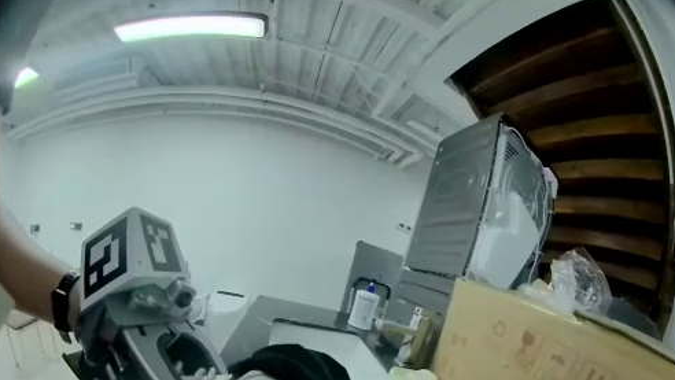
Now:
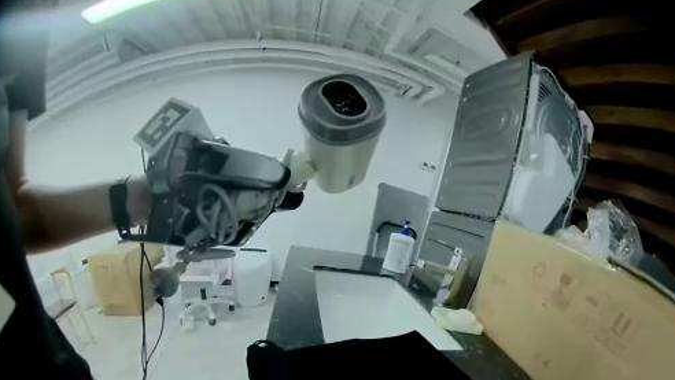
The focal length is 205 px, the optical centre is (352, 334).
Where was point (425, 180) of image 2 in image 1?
[401, 240]
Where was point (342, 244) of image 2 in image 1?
[315, 298]
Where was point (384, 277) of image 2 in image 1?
[348, 333]
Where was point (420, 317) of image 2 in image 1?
[378, 378]
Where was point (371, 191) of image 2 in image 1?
[349, 248]
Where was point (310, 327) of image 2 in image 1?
out of view
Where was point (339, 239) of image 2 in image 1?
[315, 292]
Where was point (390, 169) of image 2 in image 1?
[368, 228]
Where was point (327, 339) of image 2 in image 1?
out of view
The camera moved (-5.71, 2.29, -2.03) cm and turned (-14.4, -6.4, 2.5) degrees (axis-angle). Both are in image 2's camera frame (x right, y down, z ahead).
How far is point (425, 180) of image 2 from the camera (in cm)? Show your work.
Match in image 1: (401, 240)
Lens distortion: too large to triangulate
Depth by eye ≈ 210.0 cm
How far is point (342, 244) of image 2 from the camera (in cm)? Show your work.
Match in image 1: (315, 298)
Lens distortion: small
Without the rotation = (315, 298) rotated by (14.4, 6.4, -2.5) degrees = (334, 243)
Parallax in x = 334 − 342 = -8 px, too small to triangulate
Depth by eye ≈ 232.7 cm
